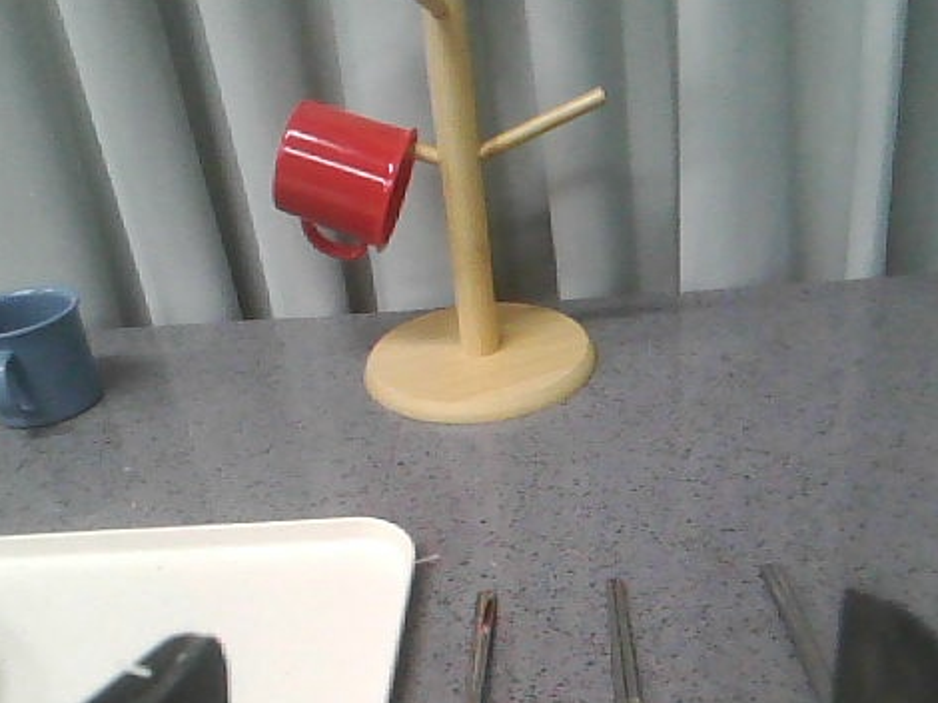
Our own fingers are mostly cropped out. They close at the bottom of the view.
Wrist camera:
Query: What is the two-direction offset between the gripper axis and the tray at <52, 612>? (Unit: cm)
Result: 22.1 cm left, then 17.0 cm down
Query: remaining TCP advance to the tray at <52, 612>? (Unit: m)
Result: 0.301 m
